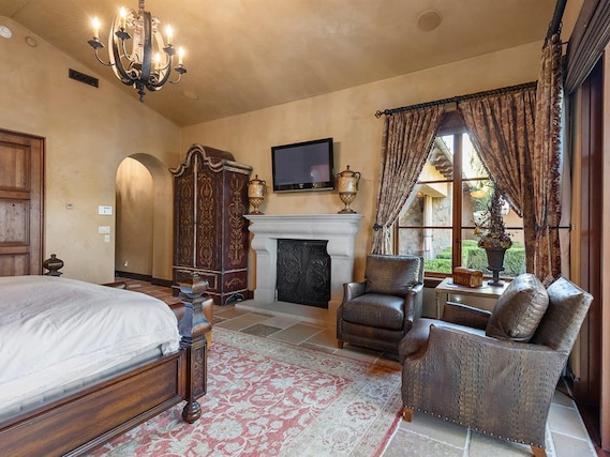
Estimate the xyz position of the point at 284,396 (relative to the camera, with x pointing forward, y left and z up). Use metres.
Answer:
(2.36, 0.15, -1.22)

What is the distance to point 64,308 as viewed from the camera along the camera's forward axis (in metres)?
1.64

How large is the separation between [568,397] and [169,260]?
6017mm

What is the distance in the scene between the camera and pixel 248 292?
533cm

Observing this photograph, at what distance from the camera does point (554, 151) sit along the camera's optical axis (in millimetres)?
2455

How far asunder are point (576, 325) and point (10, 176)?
239 inches

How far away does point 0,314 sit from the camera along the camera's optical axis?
60.5 inches

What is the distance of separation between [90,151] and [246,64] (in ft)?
9.27

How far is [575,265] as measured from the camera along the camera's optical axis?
238cm

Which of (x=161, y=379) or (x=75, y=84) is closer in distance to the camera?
(x=161, y=379)

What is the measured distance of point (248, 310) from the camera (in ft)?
15.4

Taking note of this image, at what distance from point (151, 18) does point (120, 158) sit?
11.7ft

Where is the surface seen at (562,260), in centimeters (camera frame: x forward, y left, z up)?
(251, -201, -25)

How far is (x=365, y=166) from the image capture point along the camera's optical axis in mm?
4320

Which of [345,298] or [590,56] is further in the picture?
[345,298]

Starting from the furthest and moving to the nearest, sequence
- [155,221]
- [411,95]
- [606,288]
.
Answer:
[155,221] > [411,95] > [606,288]

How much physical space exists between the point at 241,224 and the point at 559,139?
163 inches

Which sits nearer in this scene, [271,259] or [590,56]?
[590,56]

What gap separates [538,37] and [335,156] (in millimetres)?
2504

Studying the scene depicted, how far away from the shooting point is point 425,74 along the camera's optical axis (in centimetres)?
390

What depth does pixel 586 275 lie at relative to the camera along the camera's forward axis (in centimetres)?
223

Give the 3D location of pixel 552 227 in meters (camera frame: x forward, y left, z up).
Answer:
(2.55, -1.96, 0.01)

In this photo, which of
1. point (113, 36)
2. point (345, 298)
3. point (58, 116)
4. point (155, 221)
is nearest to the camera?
point (113, 36)
